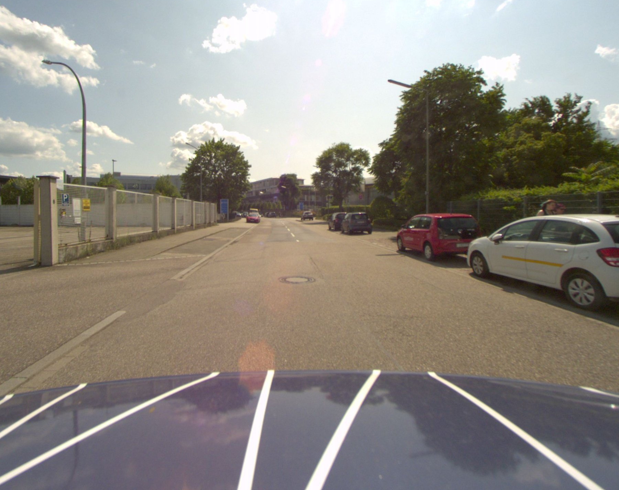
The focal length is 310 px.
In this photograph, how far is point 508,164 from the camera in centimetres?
2538

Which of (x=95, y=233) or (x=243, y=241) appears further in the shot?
(x=243, y=241)

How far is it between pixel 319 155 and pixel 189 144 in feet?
77.5

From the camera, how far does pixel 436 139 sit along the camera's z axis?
67.4 ft

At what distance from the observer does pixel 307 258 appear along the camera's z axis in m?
11.5

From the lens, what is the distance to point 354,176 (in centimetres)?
4764

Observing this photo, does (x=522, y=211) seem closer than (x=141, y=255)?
No

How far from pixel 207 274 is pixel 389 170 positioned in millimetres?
23542

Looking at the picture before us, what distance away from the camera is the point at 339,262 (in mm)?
10703

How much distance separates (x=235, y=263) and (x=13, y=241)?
16.4 metres

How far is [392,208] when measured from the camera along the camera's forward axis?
1213 inches

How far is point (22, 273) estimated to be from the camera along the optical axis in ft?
25.3

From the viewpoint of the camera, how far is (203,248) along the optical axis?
14133 mm

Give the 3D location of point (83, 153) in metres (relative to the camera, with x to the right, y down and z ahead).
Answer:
(-8.28, -3.32, 10.22)

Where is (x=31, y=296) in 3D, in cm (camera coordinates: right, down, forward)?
(-554, 105, 572)

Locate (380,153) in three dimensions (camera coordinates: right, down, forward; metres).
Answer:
(6.64, -8.84, 30.57)

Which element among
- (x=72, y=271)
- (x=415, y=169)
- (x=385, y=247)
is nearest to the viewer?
(x=72, y=271)

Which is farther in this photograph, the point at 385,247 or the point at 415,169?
the point at 415,169

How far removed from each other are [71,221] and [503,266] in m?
11.7

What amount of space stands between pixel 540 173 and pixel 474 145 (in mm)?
4126

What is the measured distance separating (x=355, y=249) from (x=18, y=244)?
708 inches

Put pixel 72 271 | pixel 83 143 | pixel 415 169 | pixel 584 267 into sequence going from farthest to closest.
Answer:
pixel 415 169 → pixel 83 143 → pixel 72 271 → pixel 584 267

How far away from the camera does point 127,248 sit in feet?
40.6
